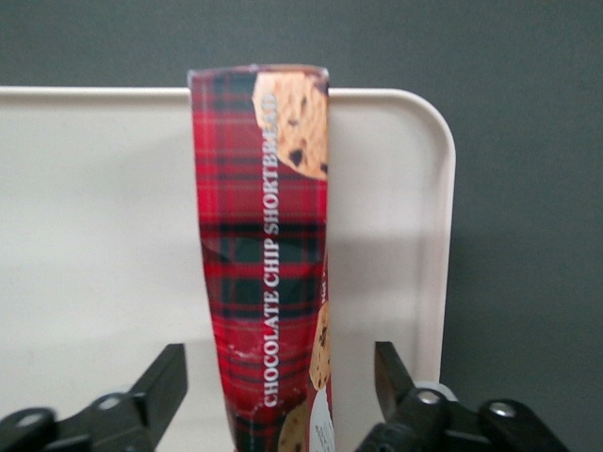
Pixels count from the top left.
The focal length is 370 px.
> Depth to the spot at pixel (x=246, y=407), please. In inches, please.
approx. 5.3 in
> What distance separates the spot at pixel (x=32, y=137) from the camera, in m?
approx. 0.186 m
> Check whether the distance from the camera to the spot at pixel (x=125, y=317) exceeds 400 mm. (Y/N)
N
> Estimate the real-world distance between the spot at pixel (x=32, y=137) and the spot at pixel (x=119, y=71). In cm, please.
approx. 5.7 cm
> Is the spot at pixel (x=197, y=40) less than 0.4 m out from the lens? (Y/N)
Y
